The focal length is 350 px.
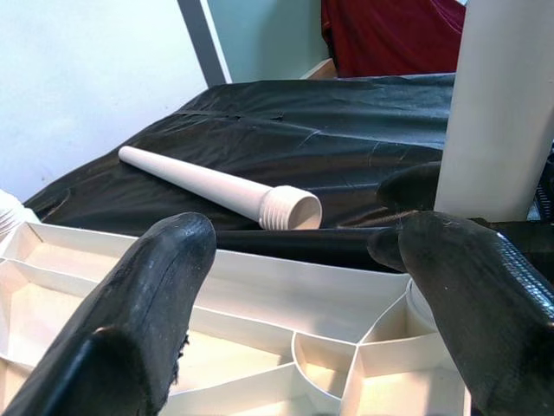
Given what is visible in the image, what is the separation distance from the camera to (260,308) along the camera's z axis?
204mm

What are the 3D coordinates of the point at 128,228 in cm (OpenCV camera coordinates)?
(-14.1, 2.0, 32.8)

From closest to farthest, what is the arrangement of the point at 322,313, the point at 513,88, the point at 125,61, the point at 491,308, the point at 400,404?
the point at 491,308, the point at 513,88, the point at 400,404, the point at 322,313, the point at 125,61

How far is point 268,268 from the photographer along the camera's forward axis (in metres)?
0.21

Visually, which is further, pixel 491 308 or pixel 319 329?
pixel 319 329

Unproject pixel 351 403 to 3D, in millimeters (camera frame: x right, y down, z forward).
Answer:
(31, 83, 147)

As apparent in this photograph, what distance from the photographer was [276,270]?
0.676 feet

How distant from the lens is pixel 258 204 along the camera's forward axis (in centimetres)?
28.8

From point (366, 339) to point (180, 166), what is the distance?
10.91 inches

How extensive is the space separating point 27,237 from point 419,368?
0.32m

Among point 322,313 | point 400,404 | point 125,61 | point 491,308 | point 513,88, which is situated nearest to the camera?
point 491,308

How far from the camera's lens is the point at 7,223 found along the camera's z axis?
29.3 centimetres

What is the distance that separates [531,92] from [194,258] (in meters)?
0.12

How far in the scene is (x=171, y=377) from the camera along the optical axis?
2.93 inches

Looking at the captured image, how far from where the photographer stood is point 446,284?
0.250 ft

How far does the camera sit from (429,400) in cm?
14.5

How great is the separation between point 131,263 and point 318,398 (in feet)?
0.40

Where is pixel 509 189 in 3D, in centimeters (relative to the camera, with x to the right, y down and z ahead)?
(8.8, -0.7, 13.1)

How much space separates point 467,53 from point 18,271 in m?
0.33

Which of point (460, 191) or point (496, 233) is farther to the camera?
point (460, 191)

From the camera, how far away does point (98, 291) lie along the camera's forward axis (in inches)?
2.48

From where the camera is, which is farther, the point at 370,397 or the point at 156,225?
the point at 370,397

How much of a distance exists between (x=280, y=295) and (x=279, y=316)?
0.01 metres
